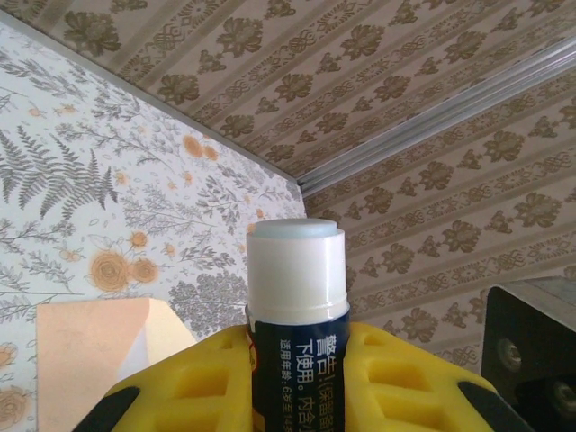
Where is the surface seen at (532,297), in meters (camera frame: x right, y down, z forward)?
(0.074, 0.025, 0.107)

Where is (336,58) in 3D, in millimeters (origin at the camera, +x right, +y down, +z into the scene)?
(75, -264, 581)

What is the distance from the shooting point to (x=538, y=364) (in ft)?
0.34

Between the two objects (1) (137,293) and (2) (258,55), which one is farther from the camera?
(2) (258,55)

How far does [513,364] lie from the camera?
0.12 m

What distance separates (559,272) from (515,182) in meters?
0.18

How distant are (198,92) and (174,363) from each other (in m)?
0.58

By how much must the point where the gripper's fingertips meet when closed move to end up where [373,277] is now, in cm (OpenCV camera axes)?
(17.8, 10.0, 67.7)

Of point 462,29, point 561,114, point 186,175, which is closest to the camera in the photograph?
point 186,175

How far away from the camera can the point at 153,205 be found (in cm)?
45.9

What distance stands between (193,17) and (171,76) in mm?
109

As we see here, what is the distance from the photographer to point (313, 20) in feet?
1.67

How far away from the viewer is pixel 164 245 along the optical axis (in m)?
0.45

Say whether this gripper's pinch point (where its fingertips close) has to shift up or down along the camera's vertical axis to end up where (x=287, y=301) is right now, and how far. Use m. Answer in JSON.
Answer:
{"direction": "up", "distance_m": 0.017}

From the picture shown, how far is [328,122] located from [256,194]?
21.5 cm

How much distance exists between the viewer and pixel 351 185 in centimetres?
85.8

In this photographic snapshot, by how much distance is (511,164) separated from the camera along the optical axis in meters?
0.67

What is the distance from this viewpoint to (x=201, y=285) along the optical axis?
0.47 meters

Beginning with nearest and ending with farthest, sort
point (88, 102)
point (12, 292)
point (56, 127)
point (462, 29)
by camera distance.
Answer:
point (12, 292), point (56, 127), point (88, 102), point (462, 29)

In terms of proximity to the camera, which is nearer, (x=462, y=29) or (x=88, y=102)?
(x=88, y=102)

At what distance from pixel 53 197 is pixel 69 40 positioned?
24.1 cm

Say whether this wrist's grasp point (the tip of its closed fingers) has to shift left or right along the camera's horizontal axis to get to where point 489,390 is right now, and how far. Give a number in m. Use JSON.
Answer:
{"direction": "right", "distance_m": 0.032}

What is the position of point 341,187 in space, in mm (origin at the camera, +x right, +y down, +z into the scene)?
(125, -72, 873)

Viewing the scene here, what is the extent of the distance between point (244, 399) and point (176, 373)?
0.02 m

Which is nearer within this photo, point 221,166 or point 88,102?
point 88,102

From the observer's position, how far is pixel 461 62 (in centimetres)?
64.1

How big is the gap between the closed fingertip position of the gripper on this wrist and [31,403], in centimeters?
30.1
